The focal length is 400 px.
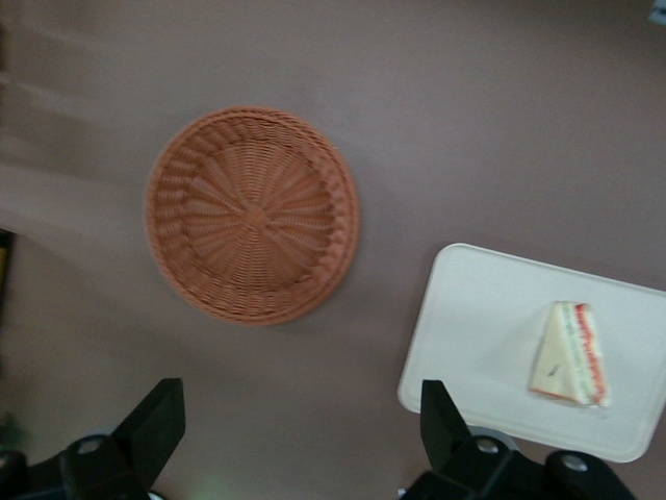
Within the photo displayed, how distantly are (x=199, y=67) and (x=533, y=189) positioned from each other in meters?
0.502

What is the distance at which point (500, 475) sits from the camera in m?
0.093

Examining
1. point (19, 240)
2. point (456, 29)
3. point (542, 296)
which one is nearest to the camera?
point (456, 29)

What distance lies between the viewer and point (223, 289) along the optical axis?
0.590 metres

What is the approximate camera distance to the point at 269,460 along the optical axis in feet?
2.134

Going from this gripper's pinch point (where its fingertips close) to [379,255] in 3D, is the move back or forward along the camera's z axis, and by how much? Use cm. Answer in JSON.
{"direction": "forward", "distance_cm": 42.8}

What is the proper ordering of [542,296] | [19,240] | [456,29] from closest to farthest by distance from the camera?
[456,29]
[542,296]
[19,240]

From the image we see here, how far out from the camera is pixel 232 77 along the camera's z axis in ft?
1.868

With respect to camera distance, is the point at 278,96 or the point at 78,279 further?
the point at 78,279

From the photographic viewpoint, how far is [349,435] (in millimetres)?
635

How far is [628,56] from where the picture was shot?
0.532m

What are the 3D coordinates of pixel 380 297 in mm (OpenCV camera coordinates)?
(66, 62, 600)

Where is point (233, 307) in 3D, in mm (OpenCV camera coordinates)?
(-146, 74, 575)

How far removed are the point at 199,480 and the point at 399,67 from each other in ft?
2.341

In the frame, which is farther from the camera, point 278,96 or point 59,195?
point 59,195

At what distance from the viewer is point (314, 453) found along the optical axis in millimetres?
643

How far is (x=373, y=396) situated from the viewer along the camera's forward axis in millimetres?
623

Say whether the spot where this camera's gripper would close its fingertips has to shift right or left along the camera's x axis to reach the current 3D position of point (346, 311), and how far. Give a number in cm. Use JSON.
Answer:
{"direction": "right", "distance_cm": 2.7}

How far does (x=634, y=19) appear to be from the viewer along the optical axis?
52.6 centimetres

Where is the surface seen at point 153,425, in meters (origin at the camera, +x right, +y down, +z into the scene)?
(-0.056, 0.052, 0.122)

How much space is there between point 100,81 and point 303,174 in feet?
1.077

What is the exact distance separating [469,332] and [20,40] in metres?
0.780

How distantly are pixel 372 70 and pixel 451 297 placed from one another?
34.0cm

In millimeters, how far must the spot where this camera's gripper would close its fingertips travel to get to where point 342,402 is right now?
497

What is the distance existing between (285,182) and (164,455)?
0.467 metres

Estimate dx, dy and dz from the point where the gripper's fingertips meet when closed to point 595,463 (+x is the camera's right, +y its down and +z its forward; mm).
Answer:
(73, -4, -70)
